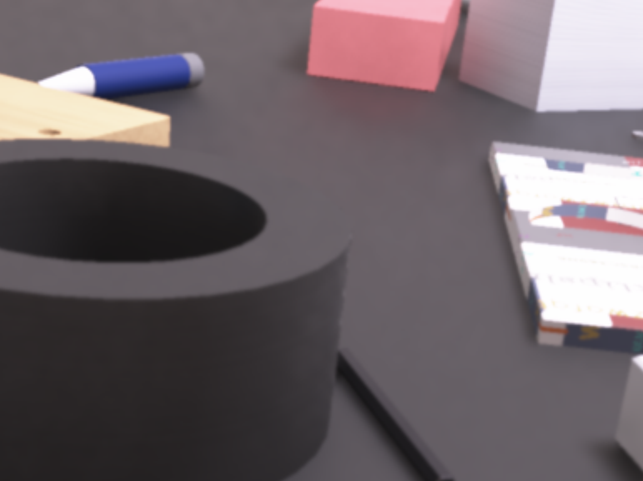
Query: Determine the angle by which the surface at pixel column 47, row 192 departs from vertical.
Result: 0°
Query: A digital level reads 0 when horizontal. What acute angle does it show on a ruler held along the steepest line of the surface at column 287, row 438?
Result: 90°
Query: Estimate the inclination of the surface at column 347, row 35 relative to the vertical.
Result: 0°
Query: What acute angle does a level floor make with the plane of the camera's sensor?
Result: 72°
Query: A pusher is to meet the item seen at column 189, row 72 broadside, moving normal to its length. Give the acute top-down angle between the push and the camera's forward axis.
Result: 51°
